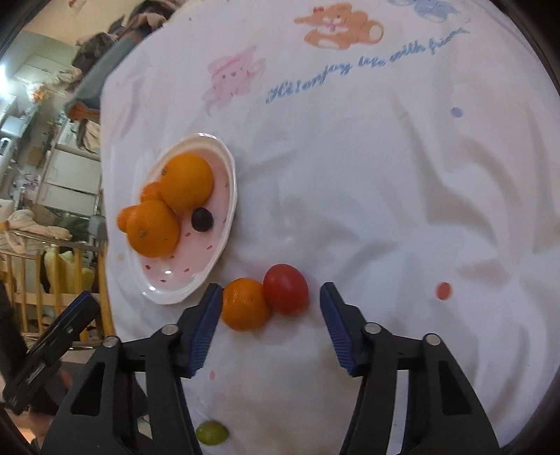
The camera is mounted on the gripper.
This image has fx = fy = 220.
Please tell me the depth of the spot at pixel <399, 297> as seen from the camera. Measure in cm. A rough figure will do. 11 cm
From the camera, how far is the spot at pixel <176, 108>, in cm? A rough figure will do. 29 cm
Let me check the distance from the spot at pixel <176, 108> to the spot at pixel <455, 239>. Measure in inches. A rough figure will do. 16 in
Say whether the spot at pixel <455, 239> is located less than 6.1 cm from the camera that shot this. no
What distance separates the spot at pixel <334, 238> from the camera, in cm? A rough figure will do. 15 cm
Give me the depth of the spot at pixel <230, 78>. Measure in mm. 243 mm
